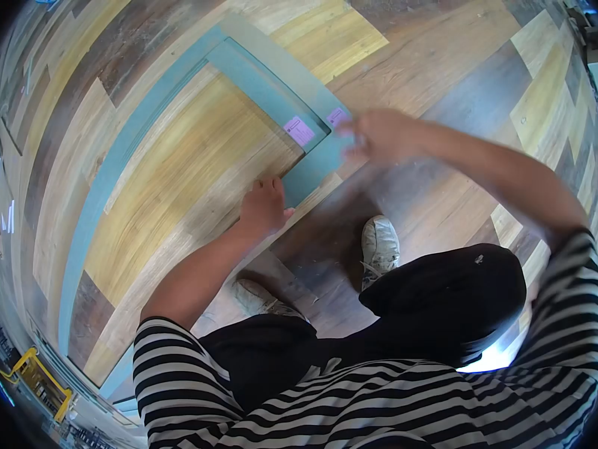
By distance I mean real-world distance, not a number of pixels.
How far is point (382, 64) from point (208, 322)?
85.4 cm

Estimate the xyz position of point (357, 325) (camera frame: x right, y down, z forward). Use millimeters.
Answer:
(174, 305, 629)

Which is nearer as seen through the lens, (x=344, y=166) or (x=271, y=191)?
(x=271, y=191)

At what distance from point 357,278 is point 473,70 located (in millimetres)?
716

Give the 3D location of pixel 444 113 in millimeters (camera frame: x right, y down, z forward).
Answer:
(383, -289, 465)

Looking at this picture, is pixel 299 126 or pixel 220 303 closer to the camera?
pixel 299 126

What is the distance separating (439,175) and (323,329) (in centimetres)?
55.1

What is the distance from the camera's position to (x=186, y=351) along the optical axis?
0.195 meters

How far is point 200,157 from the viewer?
0.498 m

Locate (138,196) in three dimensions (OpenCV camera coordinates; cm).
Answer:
(-44.4, -7.0, 51.5)

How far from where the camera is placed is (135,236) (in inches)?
21.47

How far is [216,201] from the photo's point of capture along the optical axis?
523 millimetres

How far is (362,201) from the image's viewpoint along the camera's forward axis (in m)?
0.529

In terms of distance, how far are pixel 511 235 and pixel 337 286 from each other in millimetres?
694

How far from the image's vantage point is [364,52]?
0.429 meters

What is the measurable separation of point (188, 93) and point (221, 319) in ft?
2.051

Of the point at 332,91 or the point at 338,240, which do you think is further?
the point at 338,240

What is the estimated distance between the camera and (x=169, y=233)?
0.544 m

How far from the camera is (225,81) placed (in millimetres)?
454

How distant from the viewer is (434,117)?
470mm

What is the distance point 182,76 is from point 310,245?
535 mm
